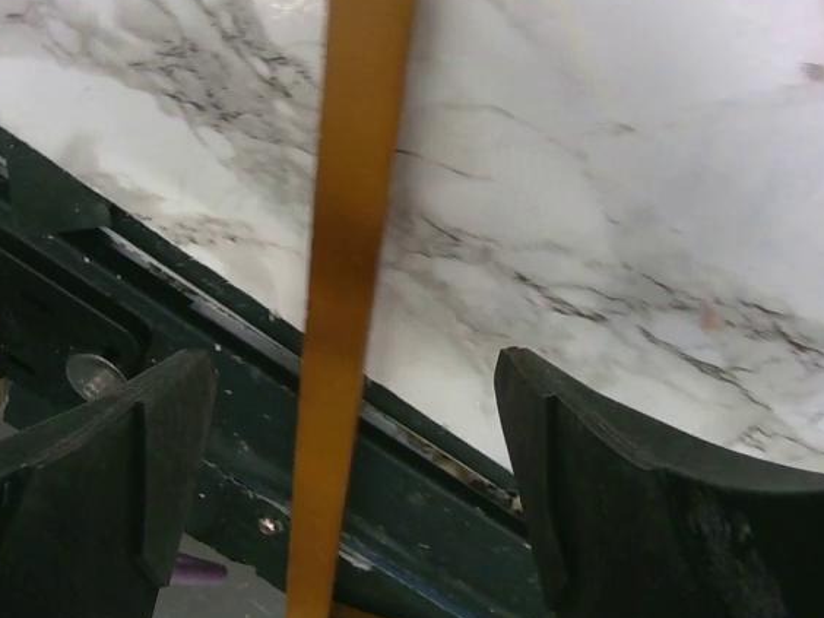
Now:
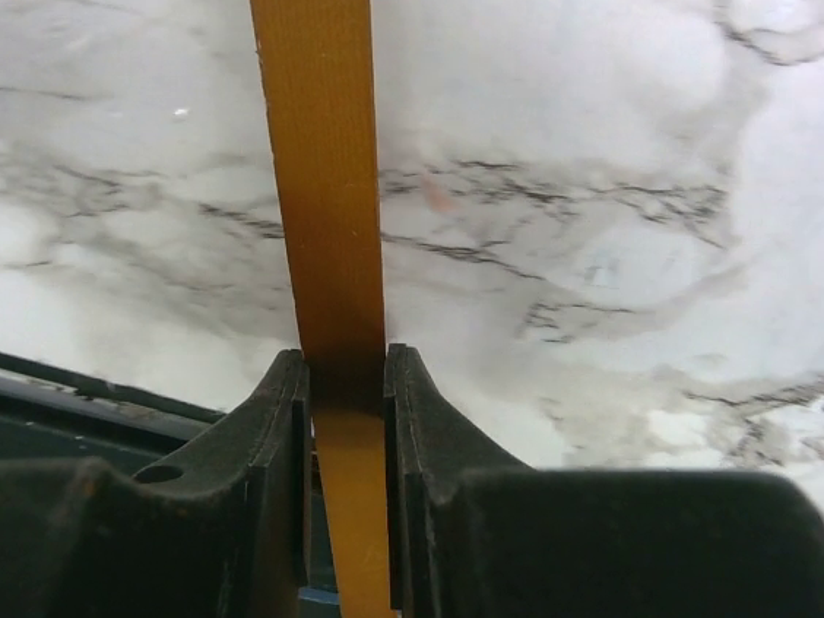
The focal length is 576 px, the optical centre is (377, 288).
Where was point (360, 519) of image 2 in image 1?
hidden
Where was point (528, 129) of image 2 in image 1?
[812, 292]
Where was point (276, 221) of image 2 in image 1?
[569, 301]
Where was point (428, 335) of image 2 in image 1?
hidden
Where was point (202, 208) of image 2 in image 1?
[515, 275]
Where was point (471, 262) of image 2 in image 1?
[714, 378]
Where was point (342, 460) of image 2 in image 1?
hidden
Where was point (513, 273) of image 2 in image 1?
[746, 397]
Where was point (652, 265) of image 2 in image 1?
out of view
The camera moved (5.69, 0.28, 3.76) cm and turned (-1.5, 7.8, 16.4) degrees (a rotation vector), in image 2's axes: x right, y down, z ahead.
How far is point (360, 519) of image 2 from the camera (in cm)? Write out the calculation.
Same point in image 1: hidden, so can't triangulate
Estimated depth ≈ 16.1 cm
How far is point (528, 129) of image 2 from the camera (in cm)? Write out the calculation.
Same point in image 1: (812, 292)
Lens distortion: small
Corrected for the turn = (812, 292) rotated by (1.5, -7.8, -16.4) degrees = (685, 175)
Shift in x = 685 − 528 = 157 px
Pixels from centre = 685 − 377 = 308 px
Depth = (focal length × move right − pixels from centre × move ahead) ÷ shift = (576 × 5.69 − 308 × 3.76) ÷ 157 = (3277.44 − 1158.08) ÷ 157 = 2119.36 ÷ 157 = 13.5 cm
